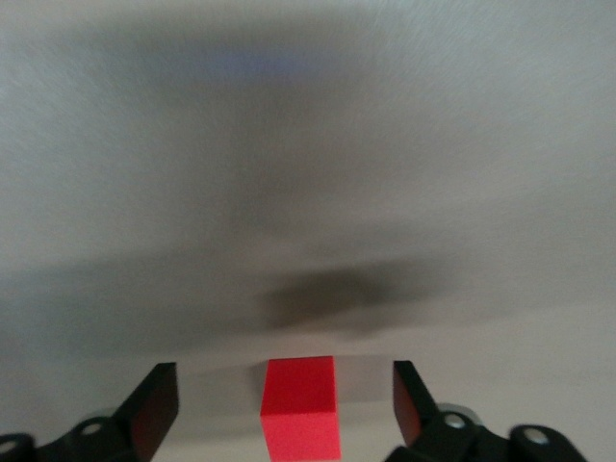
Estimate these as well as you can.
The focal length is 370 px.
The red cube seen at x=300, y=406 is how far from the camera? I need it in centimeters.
Depth: 17.4 cm.
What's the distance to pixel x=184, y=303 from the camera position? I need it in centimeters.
The camera is 18.3 cm from pixel x=184, y=303.
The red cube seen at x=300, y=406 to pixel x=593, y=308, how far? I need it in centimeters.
It's about 14.8 cm.
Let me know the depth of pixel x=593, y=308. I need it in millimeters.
The depth is 178 mm.
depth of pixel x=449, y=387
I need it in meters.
0.205 m or so.
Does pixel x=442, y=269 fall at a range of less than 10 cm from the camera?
No
